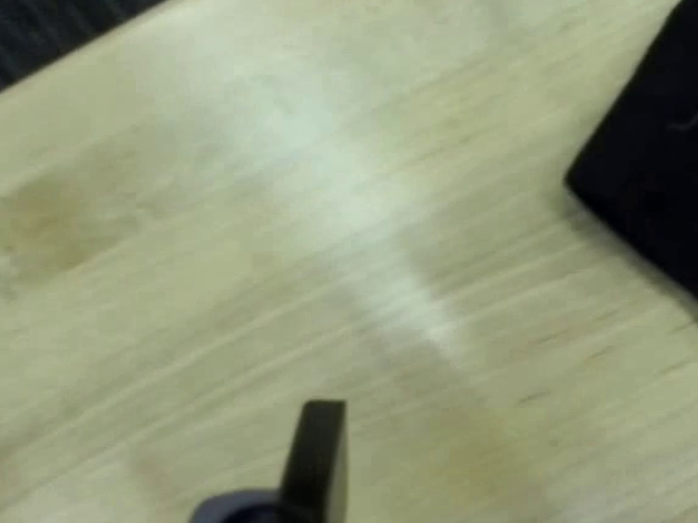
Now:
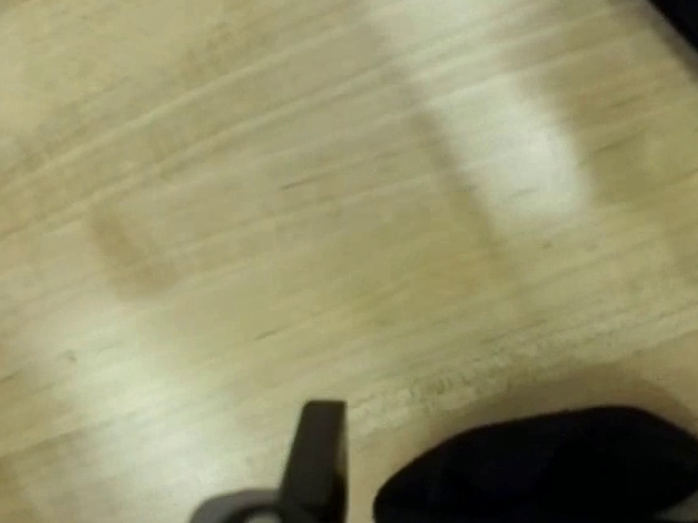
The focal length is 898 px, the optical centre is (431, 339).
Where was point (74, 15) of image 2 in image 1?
[113, 280]
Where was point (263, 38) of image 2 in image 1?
[287, 287]
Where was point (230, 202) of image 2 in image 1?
[262, 431]
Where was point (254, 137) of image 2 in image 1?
[281, 372]
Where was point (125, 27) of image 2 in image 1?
[160, 287]
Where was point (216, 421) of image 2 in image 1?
out of view
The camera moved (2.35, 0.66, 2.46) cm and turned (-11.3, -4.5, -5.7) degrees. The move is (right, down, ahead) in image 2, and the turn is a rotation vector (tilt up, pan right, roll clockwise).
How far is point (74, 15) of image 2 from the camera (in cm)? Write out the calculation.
In image 1: (113, 280)
Lens distortion: small
Corrected for the turn = (113, 280) rotated by (11.3, 4.5, 5.7) degrees = (197, 73)
Parallax in x = 197 − 74 = 123 px
Pixels from centre = 197 − 431 = -234 px
Depth = (focal length × move right − pixels from centre × move ahead) ÷ parallax = (898 × 2.35 − (-234) × 2.46) ÷ 123 = (2110.3 − (-575.64)) ÷ 123 = 2685.94 ÷ 123 = 21.8 cm
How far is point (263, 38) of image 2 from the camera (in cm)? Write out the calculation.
In image 1: (287, 287)
Lens distortion: small
Corrected for the turn = (287, 287) rotated by (11.3, 4.5, 5.7) degrees = (370, 95)
Parallax in x = 370 − 263 = 107 px
Pixels from centre = 370 − 431 = -61 px
Depth = (focal length × move right − pixels from centre × move ahead) ÷ parallax = (898 × 2.35 − (-61) × 2.46) ÷ 107 = (2110.3 − (-150.06)) ÷ 107 = 2260.36 ÷ 107 = 21.1 cm
